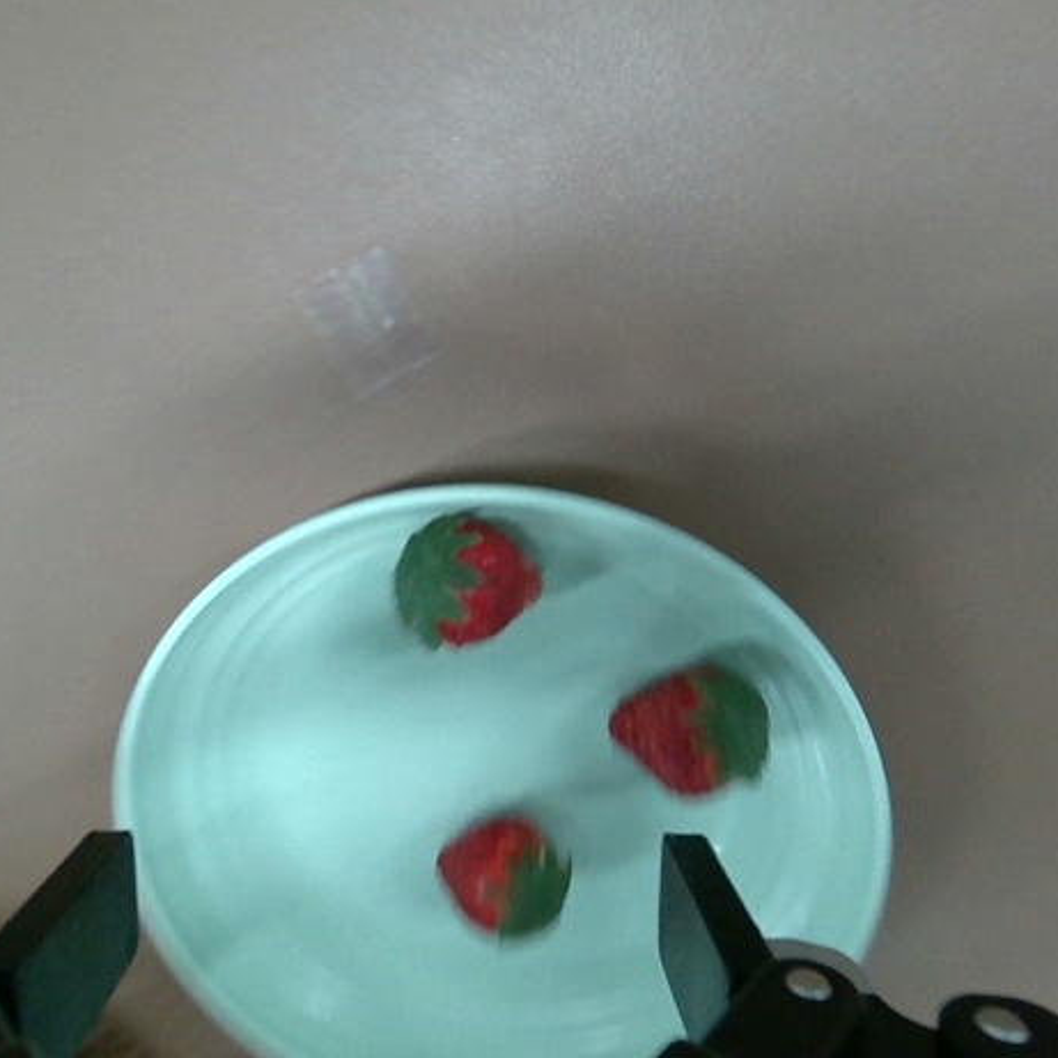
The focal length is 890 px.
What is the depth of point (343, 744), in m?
0.245
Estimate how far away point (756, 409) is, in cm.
21.1
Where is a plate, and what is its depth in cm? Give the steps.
Position in the image: (267, 714)
Edges: (115, 772), (882, 772)
Size in pixels = 882 − 115 = 767 px
Physical size ≈ 19.0 cm
Distance from the camera = focal length × physical size ÷ size in pixels = 890 × 19.0 ÷ 767 = 22.0 cm
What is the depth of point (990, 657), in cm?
22.3
